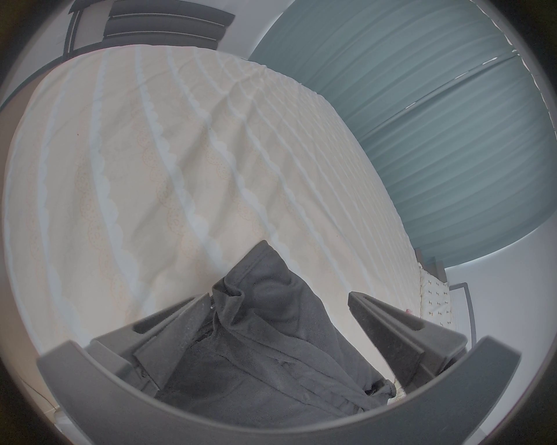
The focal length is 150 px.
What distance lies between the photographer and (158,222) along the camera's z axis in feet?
0.382

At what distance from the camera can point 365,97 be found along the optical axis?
3.156ft

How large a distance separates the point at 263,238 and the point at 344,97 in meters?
1.599

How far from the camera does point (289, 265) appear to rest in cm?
19.7

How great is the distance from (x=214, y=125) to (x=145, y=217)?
167 mm

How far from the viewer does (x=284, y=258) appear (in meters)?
0.194

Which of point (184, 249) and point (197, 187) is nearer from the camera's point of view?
point (184, 249)

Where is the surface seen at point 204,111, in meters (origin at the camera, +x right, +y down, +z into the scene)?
(-0.117, -0.176, 0.191)

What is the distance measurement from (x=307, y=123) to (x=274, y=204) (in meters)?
0.380

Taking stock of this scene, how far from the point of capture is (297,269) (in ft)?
0.663

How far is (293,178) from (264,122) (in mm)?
141

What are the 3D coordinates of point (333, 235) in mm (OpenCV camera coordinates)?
(107, 26, 283)

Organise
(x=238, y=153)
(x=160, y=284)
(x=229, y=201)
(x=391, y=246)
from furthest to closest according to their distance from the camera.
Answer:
1. (x=391, y=246)
2. (x=238, y=153)
3. (x=229, y=201)
4. (x=160, y=284)

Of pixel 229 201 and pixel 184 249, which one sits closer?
pixel 184 249

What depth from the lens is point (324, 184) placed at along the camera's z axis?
0.333 m

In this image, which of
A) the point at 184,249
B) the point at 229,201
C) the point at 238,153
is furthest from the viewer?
the point at 238,153

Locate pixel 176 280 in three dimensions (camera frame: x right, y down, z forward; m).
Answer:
(-0.089, 0.051, 0.112)

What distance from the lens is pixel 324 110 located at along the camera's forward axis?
2.309 feet

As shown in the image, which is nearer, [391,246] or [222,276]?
[222,276]

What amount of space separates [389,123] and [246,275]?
1560 millimetres

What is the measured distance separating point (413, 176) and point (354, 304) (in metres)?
1.575

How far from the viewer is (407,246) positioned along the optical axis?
847 mm

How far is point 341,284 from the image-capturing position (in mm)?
254
